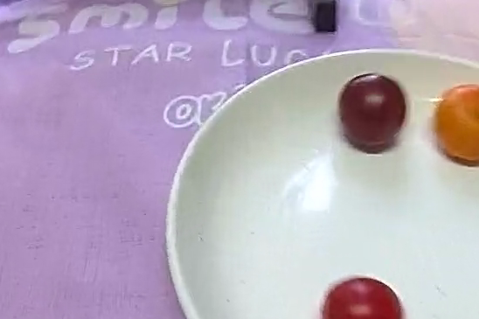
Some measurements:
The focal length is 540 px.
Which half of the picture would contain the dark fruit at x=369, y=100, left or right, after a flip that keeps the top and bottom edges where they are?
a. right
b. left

b

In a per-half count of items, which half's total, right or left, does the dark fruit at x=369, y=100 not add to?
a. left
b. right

a

